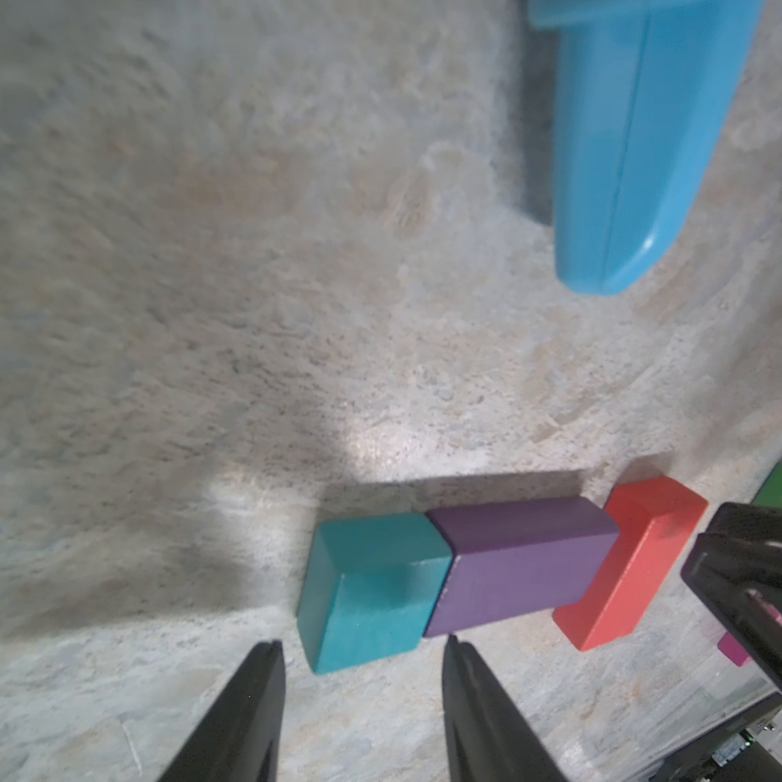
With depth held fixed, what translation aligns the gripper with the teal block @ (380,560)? 0.1 inches to the right; 0.8 inches up
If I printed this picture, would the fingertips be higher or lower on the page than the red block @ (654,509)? lower
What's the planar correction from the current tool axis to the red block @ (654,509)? 3.4 inches to the right; 0.1 inches up
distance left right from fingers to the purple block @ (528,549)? 1.6 inches to the right
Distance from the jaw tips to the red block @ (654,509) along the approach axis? 1.7 inches
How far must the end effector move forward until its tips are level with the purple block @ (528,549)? 0.8 inches
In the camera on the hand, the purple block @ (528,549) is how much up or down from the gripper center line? 0.4 inches up
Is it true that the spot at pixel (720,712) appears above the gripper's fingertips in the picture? no
